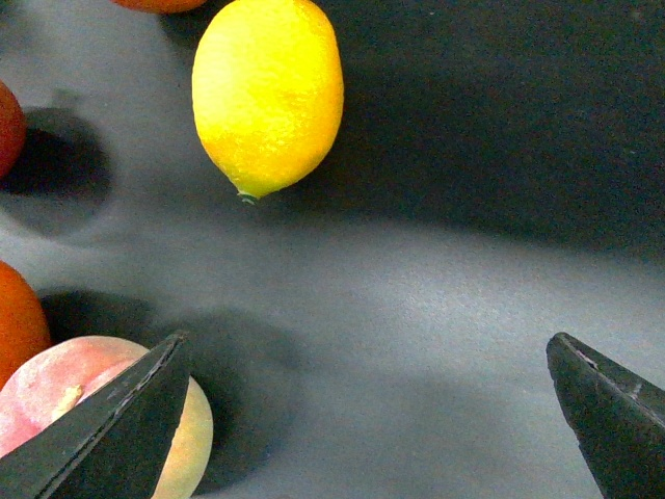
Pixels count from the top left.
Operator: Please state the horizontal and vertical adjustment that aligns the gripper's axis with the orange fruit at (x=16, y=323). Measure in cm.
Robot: left: 14.8 centimetres, down: 4.7 centimetres
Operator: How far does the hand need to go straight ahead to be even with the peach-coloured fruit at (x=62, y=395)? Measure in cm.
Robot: 2.5 centimetres
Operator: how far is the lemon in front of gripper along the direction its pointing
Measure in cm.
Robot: 8.9 centimetres
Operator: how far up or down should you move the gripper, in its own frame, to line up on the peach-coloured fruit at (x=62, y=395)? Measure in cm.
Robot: down: 4.6 centimetres
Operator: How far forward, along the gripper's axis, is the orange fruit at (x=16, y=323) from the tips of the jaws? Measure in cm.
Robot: 6.5 centimetres
